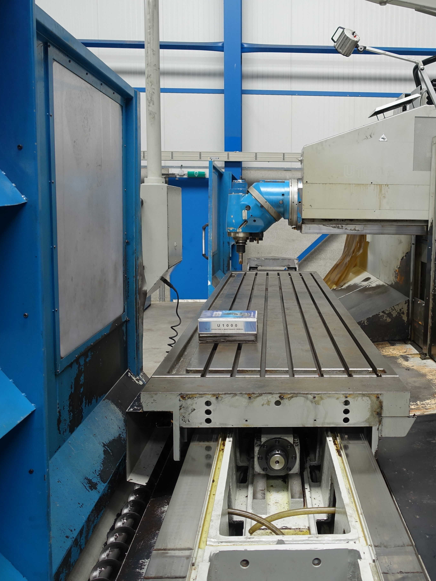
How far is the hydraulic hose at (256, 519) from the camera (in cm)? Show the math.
Endpoints: (227, 509), (284, 534)
True size ≈ 20.4 cm
Size in the image = sqrt((284 - 227)^2 + (534 - 509)^2) = 62 px
Focal length ≈ 580 px
Distance from the camera = focal length * true size / size in the image = 580 * 20.4 / 62 = 190.8 cm
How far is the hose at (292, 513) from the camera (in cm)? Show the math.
Endpoints: (249, 529), (336, 507)
True size ≈ 29.6 cm
Size in the image = sqrt((336 - 249)^2 + (529 - 507)^2) = 90 px
Distance from the camera = focal length * true size / size in the image = 580 * 29.6 / 90 = 190.8 cm
